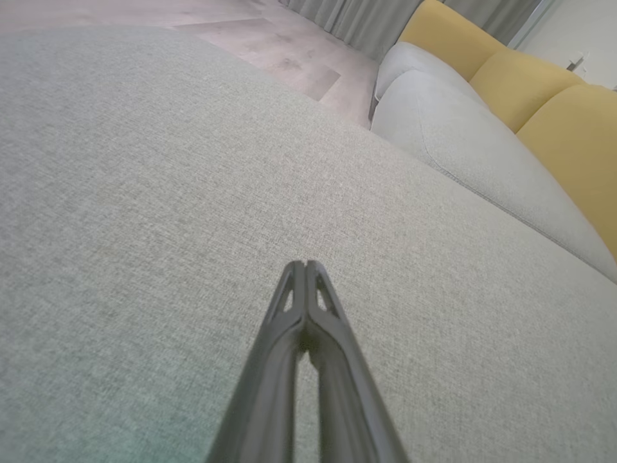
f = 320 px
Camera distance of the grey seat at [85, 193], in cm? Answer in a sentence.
From the viewpoint of this photo, the grey seat at [85, 193] is 14.8 centimeters away.

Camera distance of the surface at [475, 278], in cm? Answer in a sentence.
From the viewpoint of this photo, the surface at [475, 278] is 23.7 centimeters away.

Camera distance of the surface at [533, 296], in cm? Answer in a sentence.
From the viewpoint of this photo, the surface at [533, 296] is 25.7 centimeters away.

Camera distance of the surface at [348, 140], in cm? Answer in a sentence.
From the viewpoint of this photo, the surface at [348, 140] is 32.8 centimeters away.

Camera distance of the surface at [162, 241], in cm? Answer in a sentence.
From the viewpoint of this photo, the surface at [162, 241] is 14.8 centimeters away.

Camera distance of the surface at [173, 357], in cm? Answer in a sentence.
From the viewpoint of this photo, the surface at [173, 357] is 11.9 centimeters away.

